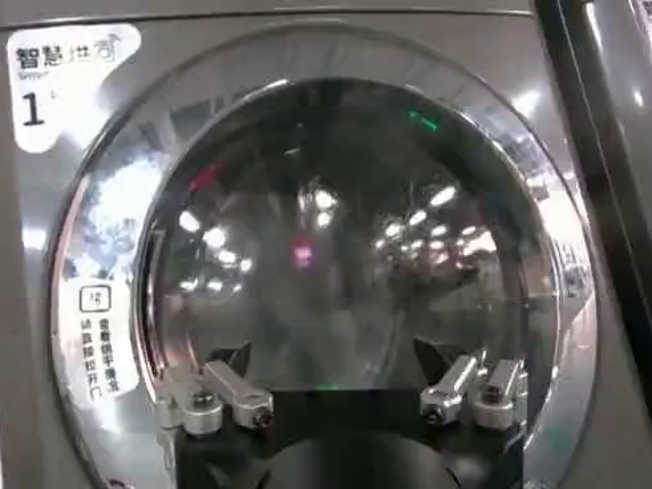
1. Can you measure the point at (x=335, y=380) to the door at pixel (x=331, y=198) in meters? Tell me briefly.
0.191 m or so.
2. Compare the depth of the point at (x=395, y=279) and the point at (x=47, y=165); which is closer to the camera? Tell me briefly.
The point at (x=47, y=165).
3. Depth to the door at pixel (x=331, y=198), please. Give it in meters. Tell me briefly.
About 0.475 m.
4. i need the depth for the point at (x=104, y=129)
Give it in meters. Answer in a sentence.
It's roughly 0.406 m from the lens.
